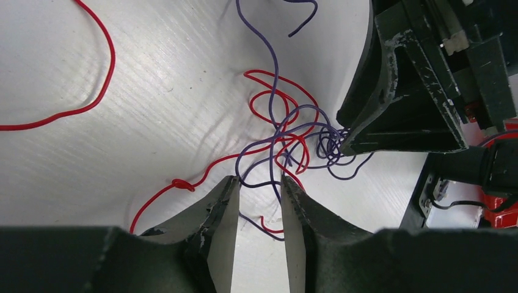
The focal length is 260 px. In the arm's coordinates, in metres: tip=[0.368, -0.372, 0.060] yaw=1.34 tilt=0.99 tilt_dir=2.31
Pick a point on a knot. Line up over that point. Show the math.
Knot: pixel (178, 183)
Going straight down, the gripper lands at: (220, 168)
Gap right in the image ≈ -0.031 m
Gap up in the image ≈ -0.005 m
Image right, in the arm's axes = (cos(yaw), sin(yaw)) = (cos(1.34), sin(1.34)) = (0.229, 0.973)
Image up, in the arm's axes = (-sin(yaw), cos(yaw)) = (-0.973, 0.229)
Move = gap right × image right + gap up × image up = -0.031 × (0.229, 0.973) + (-0.005) × (-0.973, 0.229) = (-0.002, -0.031) m
New position = tip + move = (0.368, -0.372) + (-0.002, -0.031) = (0.366, -0.403) m
Distance to move = √((-0.002)² + (-0.031)²) = 0.031 m
Lined up before the move (within 0.02 m)? 0.031 ≥ 0.02, so no
